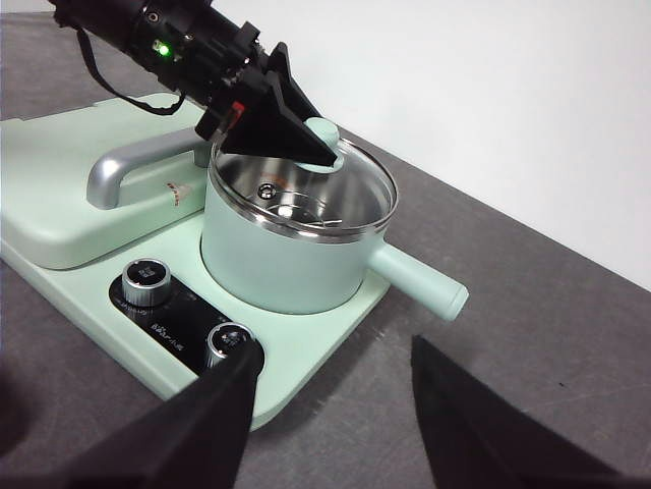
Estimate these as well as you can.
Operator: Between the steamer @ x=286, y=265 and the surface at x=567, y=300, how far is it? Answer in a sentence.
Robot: I'd say 42.4 cm.
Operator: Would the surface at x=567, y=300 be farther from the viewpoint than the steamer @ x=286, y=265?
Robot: Yes
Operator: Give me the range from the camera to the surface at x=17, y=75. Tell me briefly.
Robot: About 63.7 cm.
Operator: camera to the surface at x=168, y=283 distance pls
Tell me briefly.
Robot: 34.3 cm from the camera.
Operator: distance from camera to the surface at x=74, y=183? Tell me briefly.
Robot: Looks like 37.0 cm.
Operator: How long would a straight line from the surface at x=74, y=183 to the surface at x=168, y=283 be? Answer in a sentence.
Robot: It comes to 11.8 cm.
